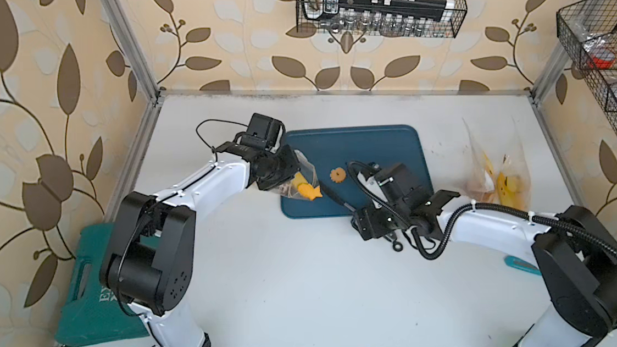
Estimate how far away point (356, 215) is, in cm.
83.1
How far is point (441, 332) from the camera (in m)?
0.808
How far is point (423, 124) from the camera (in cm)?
116.1
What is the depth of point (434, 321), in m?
0.819
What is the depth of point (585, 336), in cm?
48.2
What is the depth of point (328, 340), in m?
0.802
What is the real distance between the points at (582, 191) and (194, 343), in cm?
100.8
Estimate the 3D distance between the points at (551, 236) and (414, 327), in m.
0.426
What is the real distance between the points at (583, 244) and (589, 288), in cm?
7.3
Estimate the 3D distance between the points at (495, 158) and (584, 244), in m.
0.506
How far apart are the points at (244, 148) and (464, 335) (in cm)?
57.3
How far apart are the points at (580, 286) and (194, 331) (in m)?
0.541
